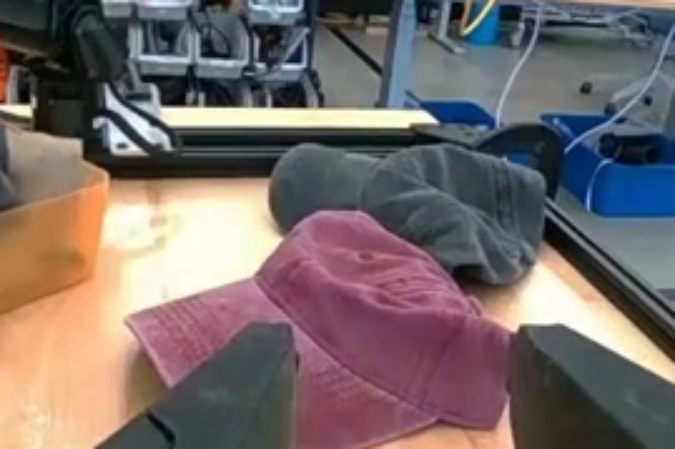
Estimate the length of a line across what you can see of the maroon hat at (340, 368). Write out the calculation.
True span ~ 11.6 cm
Edge pixels: (276, 252), (382, 443)
Span in pixels = sqrt((382 - 276)**2 + (443 - 252)**2) = 218 px
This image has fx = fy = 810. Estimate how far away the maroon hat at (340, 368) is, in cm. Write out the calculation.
Depth = focal length * true span / span in pixels = 810 * 11.6 / 218 = 43.1 cm
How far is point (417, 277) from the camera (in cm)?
44.8
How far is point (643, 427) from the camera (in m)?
0.072
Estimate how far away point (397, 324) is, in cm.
40.3
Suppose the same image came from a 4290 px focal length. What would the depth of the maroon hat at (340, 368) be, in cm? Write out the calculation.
Depth = focal length * true span / span in pixels = 4290 * 11.6 / 218 = 228.3 cm
